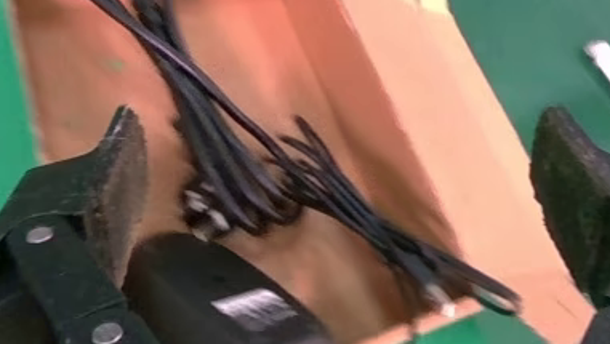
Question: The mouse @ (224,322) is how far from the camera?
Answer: 25cm.

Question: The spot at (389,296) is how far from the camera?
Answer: 39cm.

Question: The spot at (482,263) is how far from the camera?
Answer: 38cm.

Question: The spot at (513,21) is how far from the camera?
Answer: 146cm.

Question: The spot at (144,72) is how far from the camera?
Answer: 40cm.

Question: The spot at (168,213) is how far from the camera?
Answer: 37cm.

